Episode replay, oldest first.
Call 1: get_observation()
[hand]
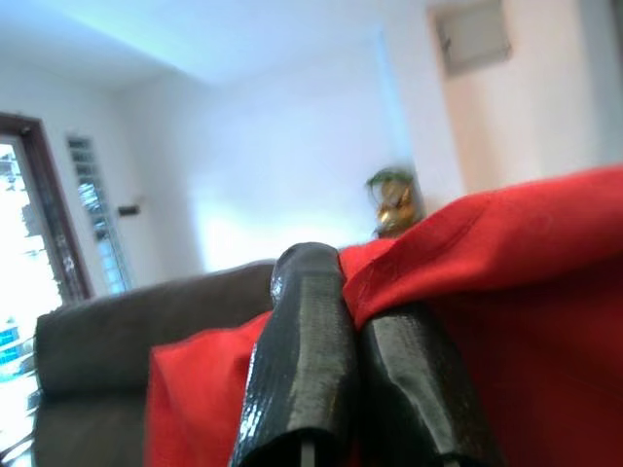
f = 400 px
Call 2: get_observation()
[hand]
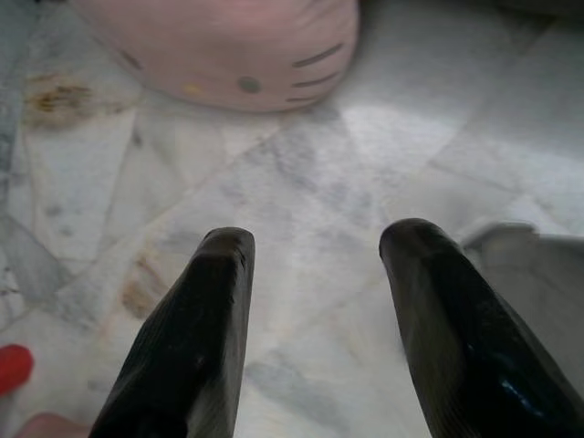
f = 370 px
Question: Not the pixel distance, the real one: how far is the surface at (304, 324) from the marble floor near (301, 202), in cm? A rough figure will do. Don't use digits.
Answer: Twenty-one centimetres

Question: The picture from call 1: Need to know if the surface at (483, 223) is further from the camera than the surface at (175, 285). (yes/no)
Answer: No

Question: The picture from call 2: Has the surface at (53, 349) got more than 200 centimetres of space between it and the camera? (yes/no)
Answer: No

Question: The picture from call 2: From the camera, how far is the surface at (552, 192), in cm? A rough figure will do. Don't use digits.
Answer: Fifty-eight centimetres

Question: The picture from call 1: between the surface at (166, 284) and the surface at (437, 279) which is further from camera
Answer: The surface at (166, 284)

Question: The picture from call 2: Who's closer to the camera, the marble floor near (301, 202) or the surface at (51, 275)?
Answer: The marble floor near (301, 202)

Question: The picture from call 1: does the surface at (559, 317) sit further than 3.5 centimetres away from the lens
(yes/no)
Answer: Yes

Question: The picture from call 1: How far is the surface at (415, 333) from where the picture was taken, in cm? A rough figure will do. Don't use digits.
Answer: Six centimetres

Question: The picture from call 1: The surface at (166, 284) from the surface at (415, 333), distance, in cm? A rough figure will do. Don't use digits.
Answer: Eighty-eight centimetres

